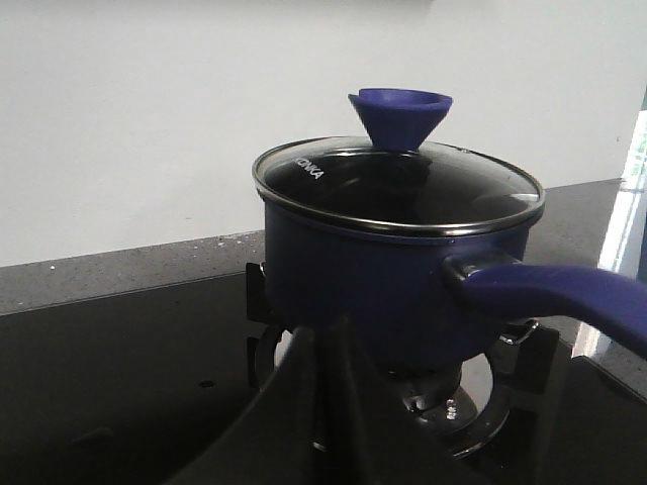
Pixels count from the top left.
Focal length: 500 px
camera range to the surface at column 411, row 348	25.9 cm
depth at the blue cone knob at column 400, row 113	26.8 cm
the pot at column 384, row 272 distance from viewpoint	24.0 cm
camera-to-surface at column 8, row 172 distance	46.6 cm
